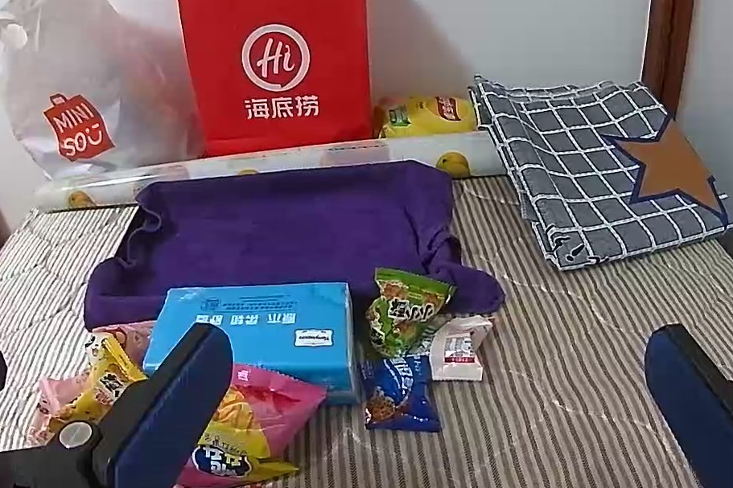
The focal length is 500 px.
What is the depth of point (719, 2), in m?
0.60
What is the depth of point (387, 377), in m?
0.35
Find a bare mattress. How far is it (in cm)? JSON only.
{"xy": [570, 473], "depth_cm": 29.1}
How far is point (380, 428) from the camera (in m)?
0.32
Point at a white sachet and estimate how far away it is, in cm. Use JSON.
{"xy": [461, 348], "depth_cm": 36.2}
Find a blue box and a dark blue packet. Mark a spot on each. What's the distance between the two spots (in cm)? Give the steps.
Blue box: pixel (256, 336), depth ≈ 32.0 cm
Dark blue packet: pixel (401, 392), depth ≈ 33.5 cm
Difference in the image plane ≈ 11.0 cm
Depth difference = 33.5 − 32.0 = 1.5 cm
Straight-line distance = √(difference in the image plane² + depth difference²) = √(11.0² + 1.5²) = 11.1 cm
